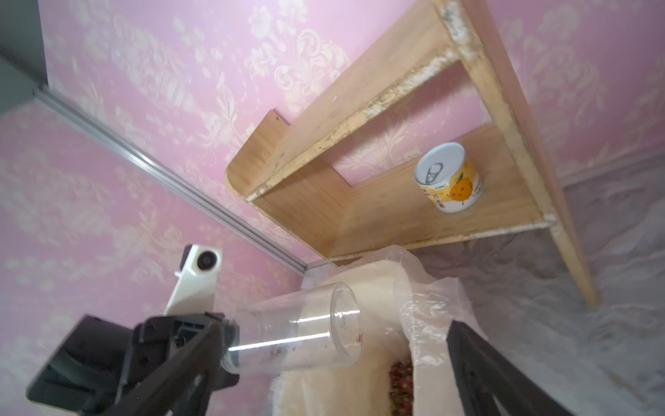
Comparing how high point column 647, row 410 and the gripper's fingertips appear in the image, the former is lower.
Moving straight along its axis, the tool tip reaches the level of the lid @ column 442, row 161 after 26.2 centimeters.
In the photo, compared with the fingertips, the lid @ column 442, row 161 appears higher.
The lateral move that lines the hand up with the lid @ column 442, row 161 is 15.3 centimeters to the right.
